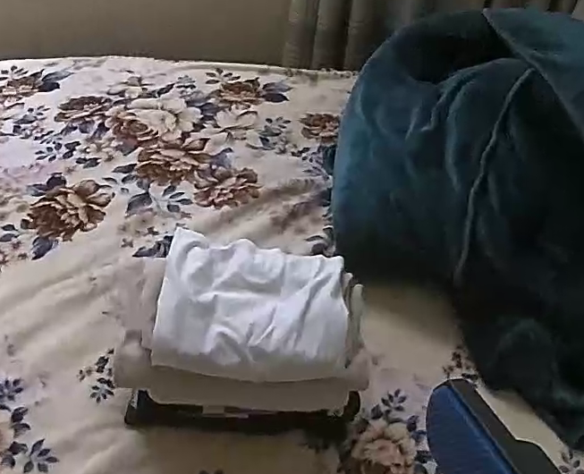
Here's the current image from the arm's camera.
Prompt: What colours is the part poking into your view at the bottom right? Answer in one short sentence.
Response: It is blue and black.

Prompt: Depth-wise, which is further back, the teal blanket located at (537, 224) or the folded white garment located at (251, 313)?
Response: teal blanket

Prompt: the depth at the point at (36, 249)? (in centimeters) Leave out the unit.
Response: 76.4

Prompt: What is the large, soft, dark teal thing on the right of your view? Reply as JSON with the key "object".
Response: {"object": "blanket"}

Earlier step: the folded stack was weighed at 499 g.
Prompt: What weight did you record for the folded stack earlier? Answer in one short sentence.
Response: The folded stack weighed 499 g.

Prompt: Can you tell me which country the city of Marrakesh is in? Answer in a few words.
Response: It is in Morocco

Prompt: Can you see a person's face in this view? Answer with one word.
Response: No

